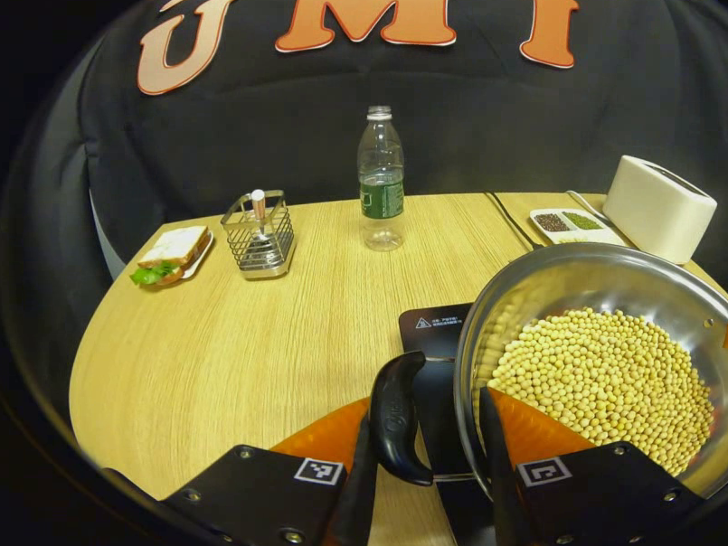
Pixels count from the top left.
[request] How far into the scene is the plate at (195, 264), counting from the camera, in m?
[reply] ~0.436 m.
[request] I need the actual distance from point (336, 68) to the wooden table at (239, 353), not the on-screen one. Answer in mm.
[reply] ~601 mm.
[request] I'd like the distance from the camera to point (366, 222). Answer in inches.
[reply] ~16.6 in.
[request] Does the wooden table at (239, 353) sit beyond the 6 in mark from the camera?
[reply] Yes.
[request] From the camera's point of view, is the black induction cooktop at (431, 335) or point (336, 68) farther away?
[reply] Point (336, 68).
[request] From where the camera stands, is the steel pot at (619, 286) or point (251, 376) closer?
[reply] The steel pot at (619, 286).
